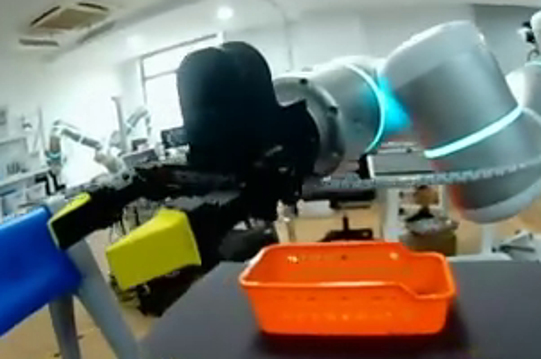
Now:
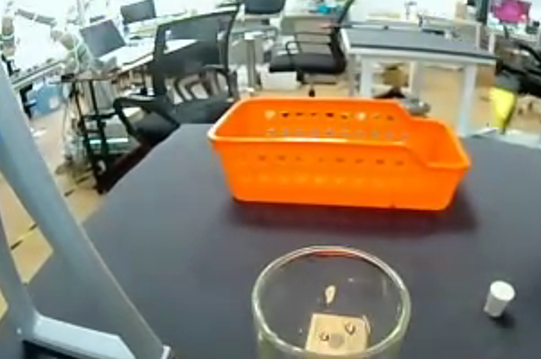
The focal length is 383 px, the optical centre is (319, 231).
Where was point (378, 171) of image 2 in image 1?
[377, 306]
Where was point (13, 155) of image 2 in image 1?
[97, 301]
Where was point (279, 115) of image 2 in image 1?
[298, 261]
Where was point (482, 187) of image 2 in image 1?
[475, 308]
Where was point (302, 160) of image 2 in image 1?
[315, 300]
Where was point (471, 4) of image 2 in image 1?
hidden
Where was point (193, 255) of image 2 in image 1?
out of view
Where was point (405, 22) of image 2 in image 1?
hidden
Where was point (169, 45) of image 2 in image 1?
hidden
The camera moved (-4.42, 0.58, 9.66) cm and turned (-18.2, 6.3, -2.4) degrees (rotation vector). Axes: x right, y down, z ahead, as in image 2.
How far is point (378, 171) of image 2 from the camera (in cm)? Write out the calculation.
In image 1: (377, 306)
Lens distortion: small
With the camera's turn undone = (377, 306) rotated by (18.2, -6.3, 2.4) degrees = (333, 184)
Disparity in x = 333 − 378 = -45 px
Pixels from centre = 333 − 319 = 14 px
Depth = (focal length × move right − pixels from centre × move ahead) / disparity = (383 × (-4.42) − 14 × 9.66) / (-45) = (-1692.86 − 135.24) / (-45) = -1828.1 / (-45) = 40.6 cm
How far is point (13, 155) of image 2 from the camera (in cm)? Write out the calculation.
In image 1: (97, 301)
Lens distortion: too large to triangulate
Depth by eye ≈ 15.3 cm
